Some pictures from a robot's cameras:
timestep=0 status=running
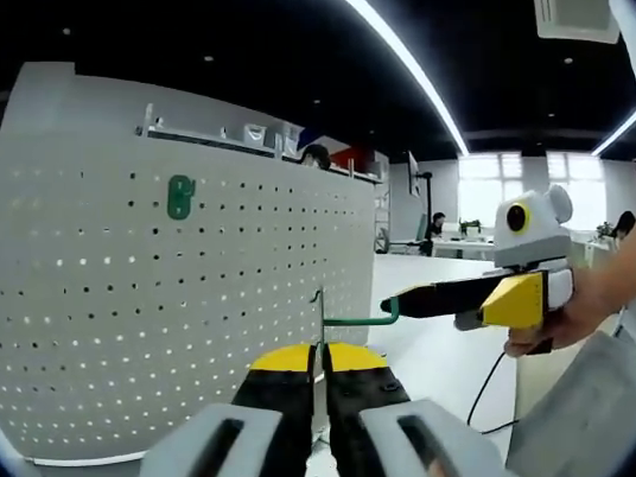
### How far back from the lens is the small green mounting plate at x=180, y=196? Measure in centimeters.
In this image, the depth of the small green mounting plate at x=180, y=196 is roughly 22.1 cm.

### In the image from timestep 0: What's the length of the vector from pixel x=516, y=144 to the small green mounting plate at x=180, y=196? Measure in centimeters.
The estimated distance from the small green mounting plate at x=180, y=196 to pixel x=516, y=144 is 628.3 cm.

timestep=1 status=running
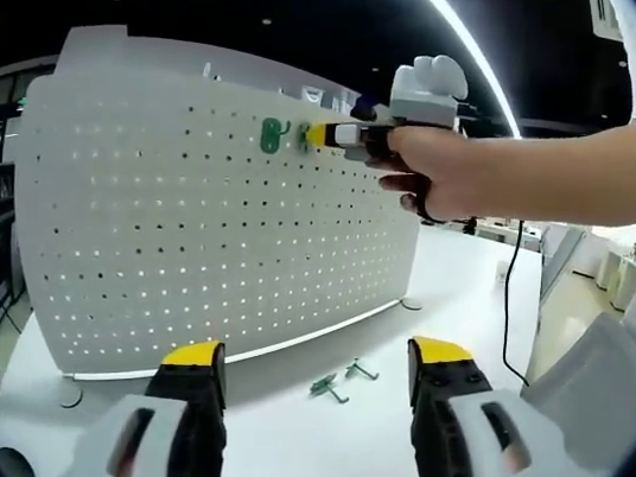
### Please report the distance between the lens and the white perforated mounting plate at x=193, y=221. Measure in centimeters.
The white perforated mounting plate at x=193, y=221 has a depth from the camera of 25.4 cm.

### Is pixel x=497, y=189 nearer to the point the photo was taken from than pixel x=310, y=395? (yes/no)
yes

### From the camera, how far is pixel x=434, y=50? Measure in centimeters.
Pixel x=434, y=50 sits 217.9 cm from the camera.

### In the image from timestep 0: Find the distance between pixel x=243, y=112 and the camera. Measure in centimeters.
The estimated depth of pixel x=243, y=112 from the camera is 291.3 cm.

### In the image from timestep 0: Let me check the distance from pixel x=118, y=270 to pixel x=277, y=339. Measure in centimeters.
distance from pixel x=118, y=270 to pixel x=277, y=339 is roughly 23.4 cm

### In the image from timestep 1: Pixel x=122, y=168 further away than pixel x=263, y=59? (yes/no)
no

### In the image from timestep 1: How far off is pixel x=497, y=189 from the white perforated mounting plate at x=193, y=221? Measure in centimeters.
The estimated distance from pixel x=497, y=189 to the white perforated mounting plate at x=193, y=221 is 29.2 cm.

